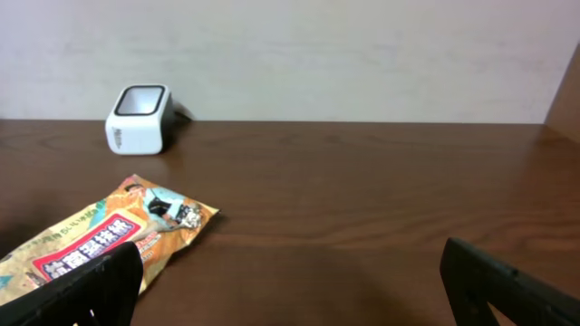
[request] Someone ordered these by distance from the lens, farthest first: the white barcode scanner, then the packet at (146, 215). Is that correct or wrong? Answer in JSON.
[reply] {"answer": "correct"}
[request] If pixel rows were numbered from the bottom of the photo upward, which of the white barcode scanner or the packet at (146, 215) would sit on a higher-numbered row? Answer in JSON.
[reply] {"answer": "the white barcode scanner"}
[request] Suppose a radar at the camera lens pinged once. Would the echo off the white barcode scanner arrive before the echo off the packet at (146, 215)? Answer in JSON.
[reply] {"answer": "no"}
